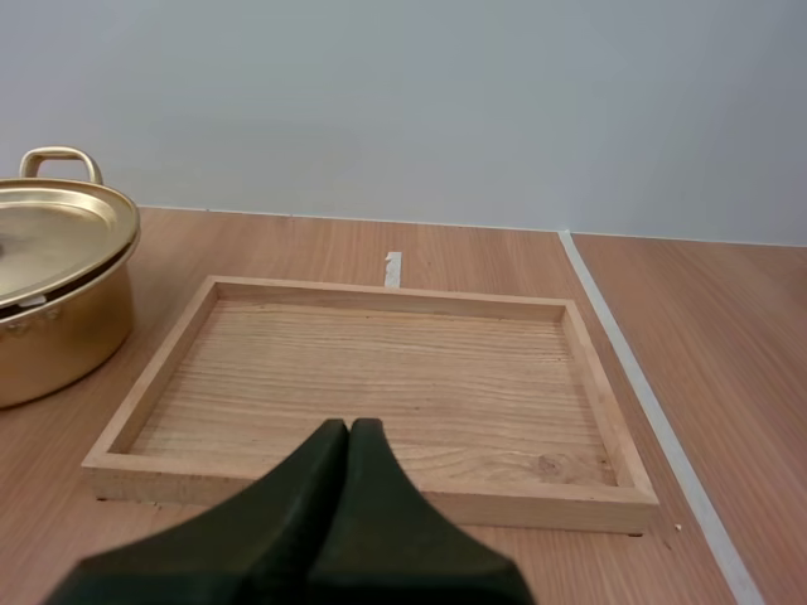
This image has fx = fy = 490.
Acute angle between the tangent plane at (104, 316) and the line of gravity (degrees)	13 degrees
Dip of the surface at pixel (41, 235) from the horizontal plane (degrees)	9 degrees
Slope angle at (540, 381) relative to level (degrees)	0 degrees
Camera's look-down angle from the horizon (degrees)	36 degrees
